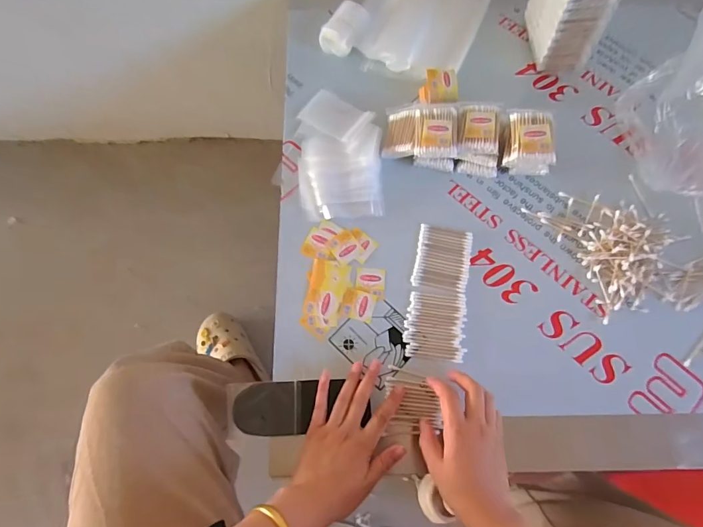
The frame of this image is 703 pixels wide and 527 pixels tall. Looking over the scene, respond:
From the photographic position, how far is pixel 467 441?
432 mm

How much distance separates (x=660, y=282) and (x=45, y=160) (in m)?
1.321

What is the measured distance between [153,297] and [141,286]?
0.049 metres

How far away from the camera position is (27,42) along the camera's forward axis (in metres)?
1.044

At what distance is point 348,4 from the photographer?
66.5 cm

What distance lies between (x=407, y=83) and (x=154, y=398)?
560 millimetres

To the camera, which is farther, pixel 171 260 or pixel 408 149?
pixel 171 260

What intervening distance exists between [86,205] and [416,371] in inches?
39.81

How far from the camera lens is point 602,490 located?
0.669 m

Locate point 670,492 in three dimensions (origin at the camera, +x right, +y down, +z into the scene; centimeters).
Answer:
(57.5, 41.2, 75.9)

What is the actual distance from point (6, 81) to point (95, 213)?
39.5cm

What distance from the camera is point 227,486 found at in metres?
0.485

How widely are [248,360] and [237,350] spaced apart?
1.52 inches

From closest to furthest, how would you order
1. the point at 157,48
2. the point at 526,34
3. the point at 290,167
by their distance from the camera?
the point at 290,167
the point at 526,34
the point at 157,48

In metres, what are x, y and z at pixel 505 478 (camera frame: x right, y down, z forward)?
(0.156, 0.218, 0.430)

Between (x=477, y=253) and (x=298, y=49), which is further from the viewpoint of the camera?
(x=298, y=49)

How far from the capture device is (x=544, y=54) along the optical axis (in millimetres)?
643

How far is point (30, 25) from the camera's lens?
99.9cm

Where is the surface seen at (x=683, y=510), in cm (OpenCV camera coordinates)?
(58.3, 43.5, 74.1)

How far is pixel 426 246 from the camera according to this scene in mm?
583

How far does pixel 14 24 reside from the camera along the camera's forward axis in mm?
1020

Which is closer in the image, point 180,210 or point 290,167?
point 290,167

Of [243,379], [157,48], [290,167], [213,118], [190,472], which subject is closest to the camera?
[190,472]
